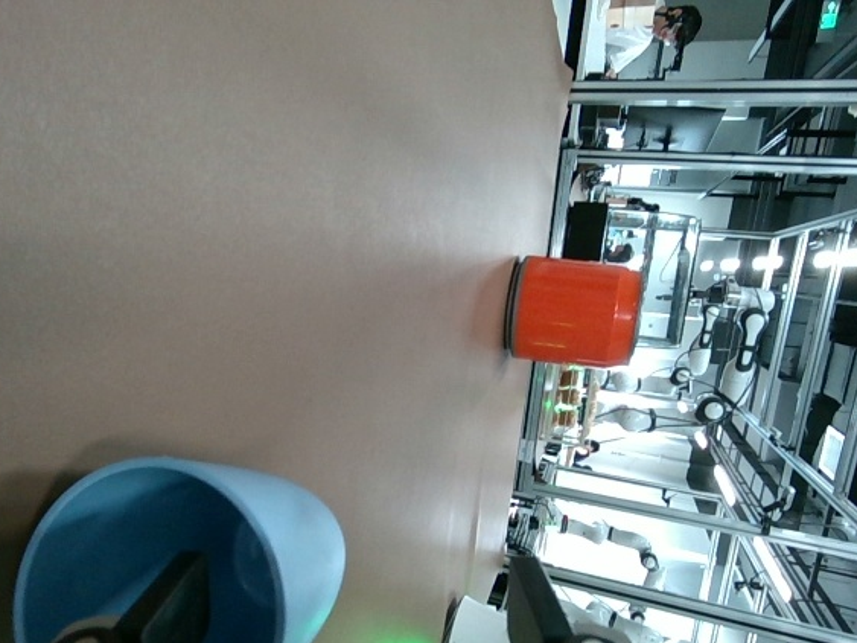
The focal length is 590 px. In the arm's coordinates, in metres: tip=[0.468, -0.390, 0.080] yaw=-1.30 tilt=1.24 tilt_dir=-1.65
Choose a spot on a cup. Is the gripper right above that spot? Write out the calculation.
Cup: pixel (271, 532)
Where the gripper would land: (309, 582)
Error right in the image ≈ -0.009 m
Error up in the image ≈ 0.023 m
Image right, in the arm's axes = (cos(yaw), sin(yaw)) = (cos(-1.30), sin(-1.30)) = (0.267, -0.964)
Image up, in the arm's axes = (-sin(yaw), cos(yaw)) = (0.964, 0.267)
Move = error right × image right + error up × image up = -0.009 × (0.267, -0.964) + 0.023 × (0.964, 0.267) = (0.020, 0.015) m
New position = tip + move = (0.468, -0.390) + (0.020, 0.015) = (0.488, -0.375) m
Length of the move = √(0.020² + 0.015²) = 0.025 m
Lined up (within 0.02 m)? 0.025 ≥ 0.02, so no
